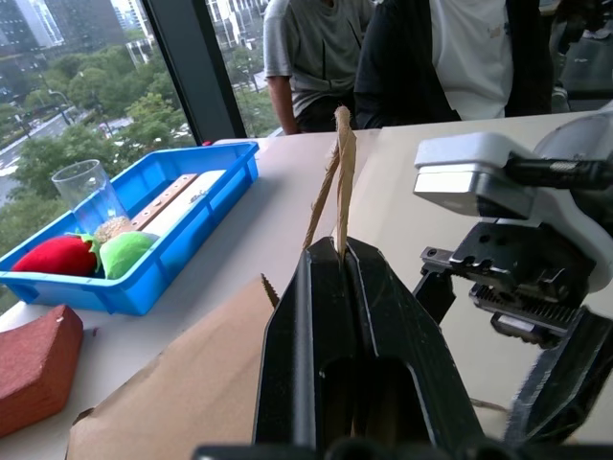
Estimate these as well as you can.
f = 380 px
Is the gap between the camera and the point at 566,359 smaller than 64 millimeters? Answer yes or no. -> no
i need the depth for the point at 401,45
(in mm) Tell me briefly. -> The point at 401,45 has a depth from the camera of 859 millimeters.
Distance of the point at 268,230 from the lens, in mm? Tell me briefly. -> Relative to the camera, the point at 268,230 sits at a depth of 502 millimeters.
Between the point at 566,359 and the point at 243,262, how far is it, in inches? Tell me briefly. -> The estimated distance from the point at 566,359 to the point at 243,262 is 14.3 inches.
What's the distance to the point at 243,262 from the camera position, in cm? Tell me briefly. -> In camera coordinates, the point at 243,262 has a depth of 45.5 centimeters.
